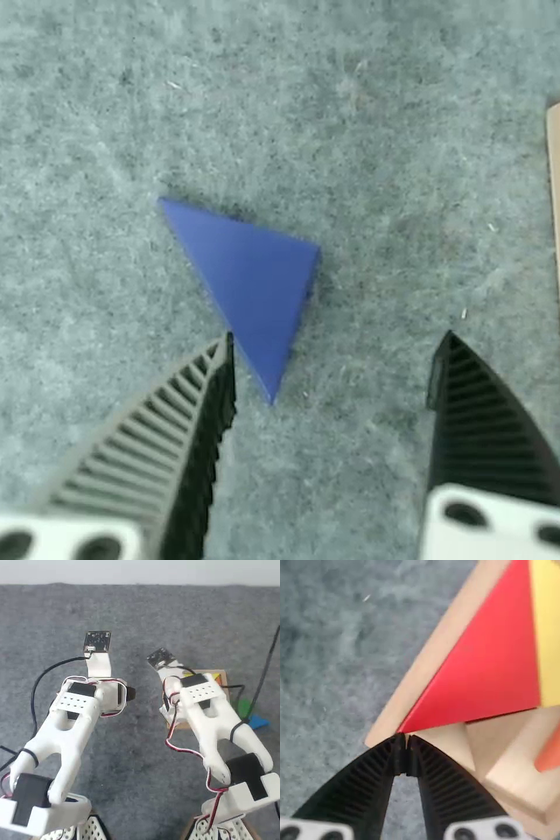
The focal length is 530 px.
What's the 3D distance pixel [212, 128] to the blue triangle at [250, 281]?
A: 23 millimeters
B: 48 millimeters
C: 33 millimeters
B
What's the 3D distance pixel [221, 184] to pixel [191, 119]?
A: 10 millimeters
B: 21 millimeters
B
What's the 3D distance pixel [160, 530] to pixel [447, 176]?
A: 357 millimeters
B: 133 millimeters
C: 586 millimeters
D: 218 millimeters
B
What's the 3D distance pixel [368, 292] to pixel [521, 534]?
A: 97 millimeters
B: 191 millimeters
A
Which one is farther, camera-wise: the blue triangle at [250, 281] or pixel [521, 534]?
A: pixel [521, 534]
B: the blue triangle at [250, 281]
B
